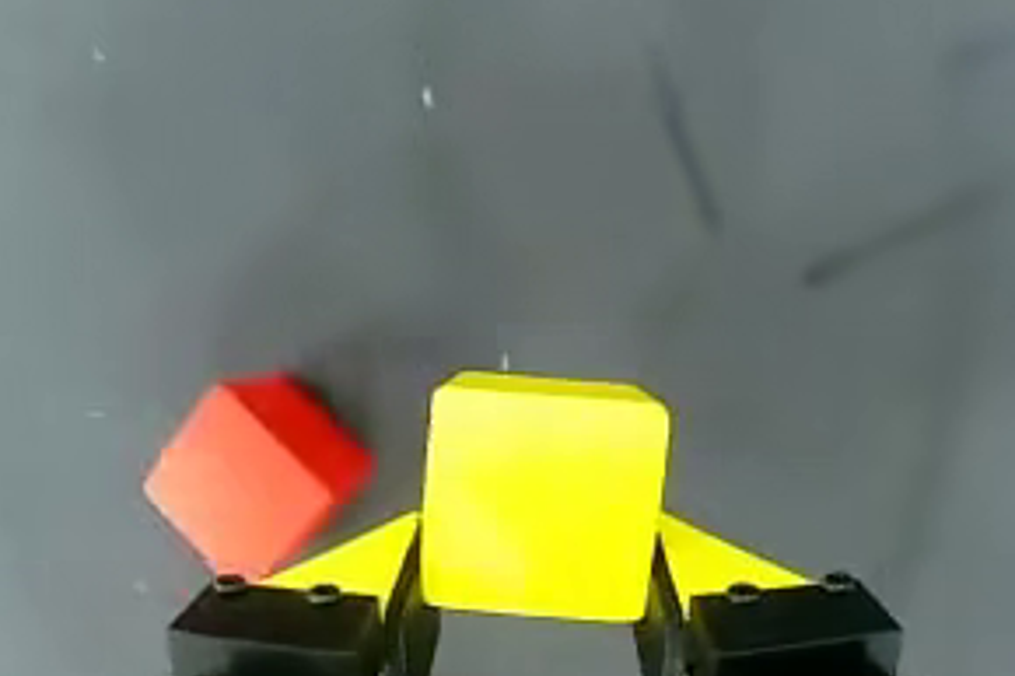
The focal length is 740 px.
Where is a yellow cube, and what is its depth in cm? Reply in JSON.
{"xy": [544, 471], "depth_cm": 9.1}
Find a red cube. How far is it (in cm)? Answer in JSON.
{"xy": [264, 464], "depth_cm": 12.1}
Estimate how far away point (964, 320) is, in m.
0.149
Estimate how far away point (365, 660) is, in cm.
6.3
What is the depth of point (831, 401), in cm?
14.9
